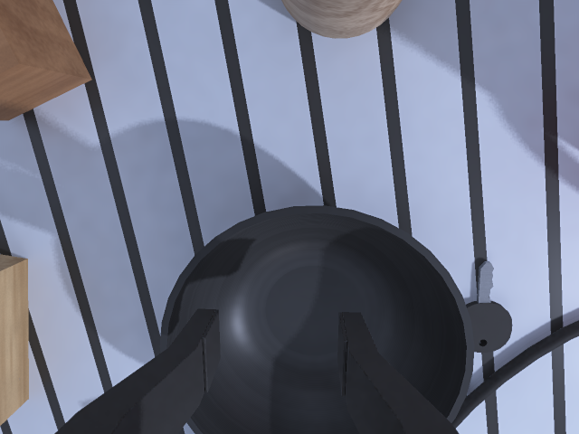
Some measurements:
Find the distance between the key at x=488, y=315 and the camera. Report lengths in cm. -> The key at x=488, y=315 sits about 20.2 centimetres away.
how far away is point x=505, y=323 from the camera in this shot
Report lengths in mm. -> It's 202 millimetres away.
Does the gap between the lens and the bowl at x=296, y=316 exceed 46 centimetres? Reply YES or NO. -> NO
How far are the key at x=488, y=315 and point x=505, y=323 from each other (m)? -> ~0.009 metres
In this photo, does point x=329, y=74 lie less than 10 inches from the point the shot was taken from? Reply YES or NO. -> YES
